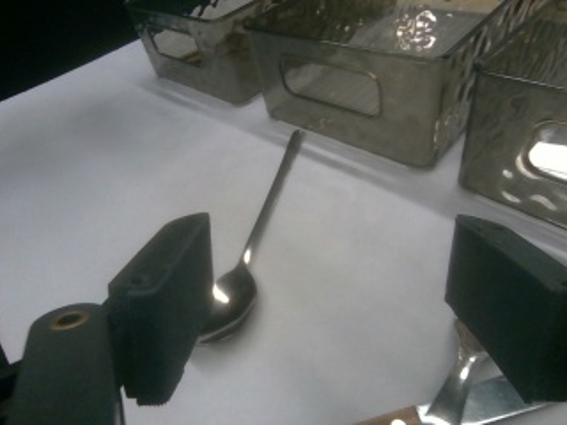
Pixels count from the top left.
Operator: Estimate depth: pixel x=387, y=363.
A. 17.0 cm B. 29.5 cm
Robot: A
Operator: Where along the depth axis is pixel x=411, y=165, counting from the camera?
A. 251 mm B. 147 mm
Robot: A
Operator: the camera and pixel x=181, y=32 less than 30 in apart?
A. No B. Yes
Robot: B
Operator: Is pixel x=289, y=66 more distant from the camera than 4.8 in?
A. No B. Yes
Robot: B
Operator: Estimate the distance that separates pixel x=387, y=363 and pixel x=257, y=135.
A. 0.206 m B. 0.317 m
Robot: A
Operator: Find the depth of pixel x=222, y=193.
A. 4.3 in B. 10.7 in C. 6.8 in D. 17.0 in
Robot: B
